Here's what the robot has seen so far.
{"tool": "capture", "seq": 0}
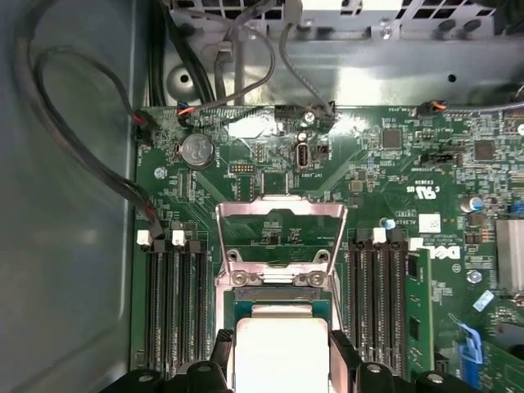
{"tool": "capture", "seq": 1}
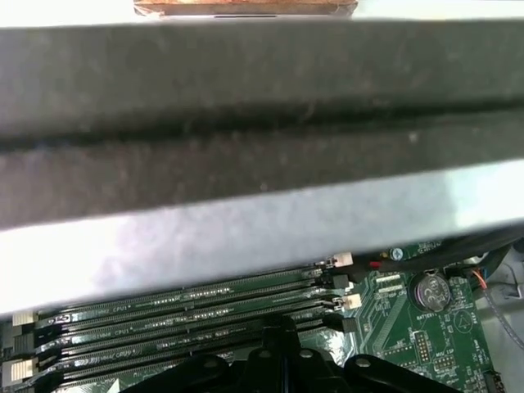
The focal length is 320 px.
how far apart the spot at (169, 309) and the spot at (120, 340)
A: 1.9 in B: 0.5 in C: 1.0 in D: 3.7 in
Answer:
C
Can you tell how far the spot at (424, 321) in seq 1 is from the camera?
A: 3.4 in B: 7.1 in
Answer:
B
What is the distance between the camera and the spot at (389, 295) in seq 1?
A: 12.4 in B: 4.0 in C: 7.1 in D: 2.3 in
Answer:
C
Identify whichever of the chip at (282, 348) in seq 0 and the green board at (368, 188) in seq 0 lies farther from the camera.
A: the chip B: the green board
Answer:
B
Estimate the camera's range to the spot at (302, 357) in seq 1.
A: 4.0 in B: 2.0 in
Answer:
A
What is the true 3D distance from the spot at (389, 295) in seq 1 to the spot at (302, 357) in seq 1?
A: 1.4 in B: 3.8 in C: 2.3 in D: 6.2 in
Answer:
B
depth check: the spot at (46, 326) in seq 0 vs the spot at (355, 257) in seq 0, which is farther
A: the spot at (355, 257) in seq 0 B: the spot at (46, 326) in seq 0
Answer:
A
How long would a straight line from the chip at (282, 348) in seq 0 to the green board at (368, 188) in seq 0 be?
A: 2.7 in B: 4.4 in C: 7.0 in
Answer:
B
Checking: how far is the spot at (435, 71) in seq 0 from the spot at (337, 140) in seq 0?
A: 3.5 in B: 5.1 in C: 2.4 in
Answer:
A
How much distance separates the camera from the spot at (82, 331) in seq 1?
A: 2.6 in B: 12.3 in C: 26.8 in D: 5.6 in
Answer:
D
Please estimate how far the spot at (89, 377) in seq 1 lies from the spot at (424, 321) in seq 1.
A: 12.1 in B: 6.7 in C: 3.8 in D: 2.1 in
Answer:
B
